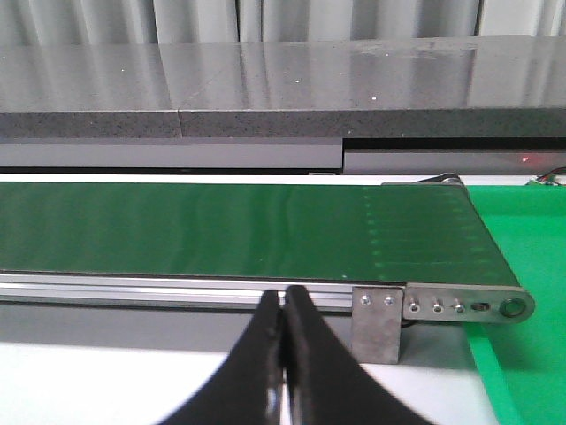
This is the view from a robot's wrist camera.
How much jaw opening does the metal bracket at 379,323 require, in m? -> around 0.033 m
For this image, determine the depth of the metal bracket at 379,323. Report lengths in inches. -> around 12.0 in
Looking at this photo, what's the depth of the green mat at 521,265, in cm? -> around 41.6 cm
